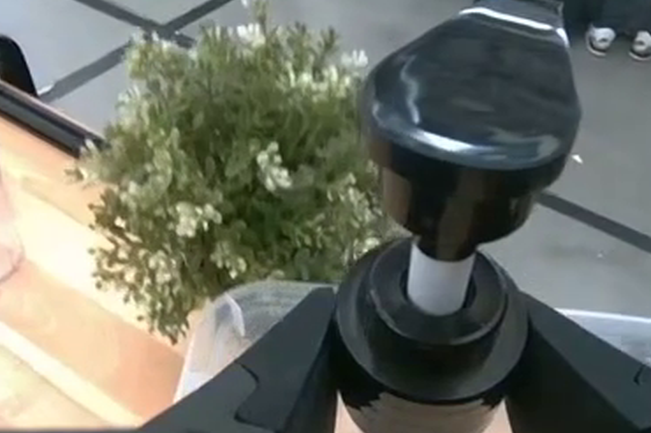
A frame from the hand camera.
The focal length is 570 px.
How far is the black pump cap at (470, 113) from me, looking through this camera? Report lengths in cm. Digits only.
6.5
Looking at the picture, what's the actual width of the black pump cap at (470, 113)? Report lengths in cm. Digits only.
2.7
